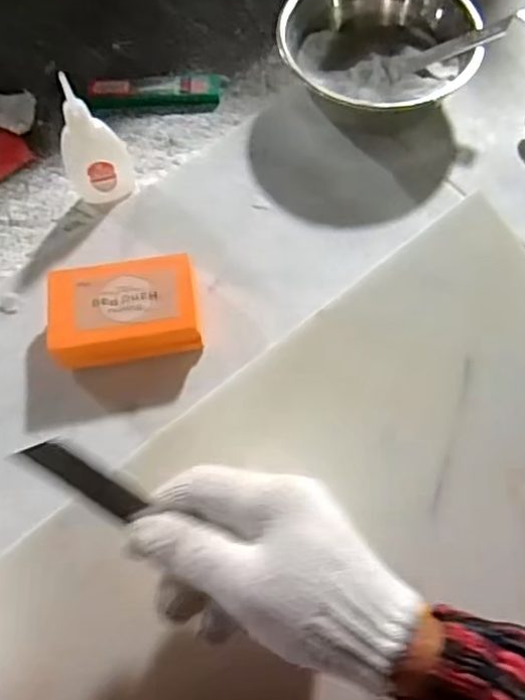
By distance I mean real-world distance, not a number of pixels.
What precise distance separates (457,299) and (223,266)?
167 millimetres

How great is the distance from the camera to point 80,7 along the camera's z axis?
0.617m

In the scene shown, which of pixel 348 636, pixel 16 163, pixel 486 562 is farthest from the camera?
pixel 16 163

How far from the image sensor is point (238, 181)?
502mm

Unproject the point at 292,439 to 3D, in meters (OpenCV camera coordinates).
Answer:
(0.019, 0.053, 0.374)

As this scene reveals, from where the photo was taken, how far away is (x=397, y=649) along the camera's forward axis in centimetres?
25.4

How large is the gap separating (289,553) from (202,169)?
1.098ft

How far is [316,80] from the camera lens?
49.7cm

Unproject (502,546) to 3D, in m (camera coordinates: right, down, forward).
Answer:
(0.148, 0.121, 0.382)

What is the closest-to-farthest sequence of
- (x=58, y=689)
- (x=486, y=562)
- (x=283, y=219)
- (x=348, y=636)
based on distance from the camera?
(x=348, y=636) < (x=58, y=689) < (x=486, y=562) < (x=283, y=219)

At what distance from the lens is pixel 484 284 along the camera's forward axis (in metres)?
0.402

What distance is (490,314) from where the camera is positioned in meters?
0.400

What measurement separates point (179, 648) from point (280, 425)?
0.130m

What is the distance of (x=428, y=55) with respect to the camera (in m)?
0.507

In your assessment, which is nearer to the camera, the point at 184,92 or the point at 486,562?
the point at 486,562

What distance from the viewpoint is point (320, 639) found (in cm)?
25.8

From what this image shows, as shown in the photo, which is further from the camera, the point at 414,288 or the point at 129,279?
the point at 129,279

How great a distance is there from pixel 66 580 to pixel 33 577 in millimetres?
16

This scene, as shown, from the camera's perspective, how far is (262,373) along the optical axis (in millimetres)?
377

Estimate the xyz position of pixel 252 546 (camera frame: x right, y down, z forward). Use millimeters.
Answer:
(-4, 85, 275)

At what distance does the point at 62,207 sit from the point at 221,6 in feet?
0.800

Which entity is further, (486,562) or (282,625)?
(486,562)

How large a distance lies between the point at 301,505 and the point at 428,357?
15.1 cm
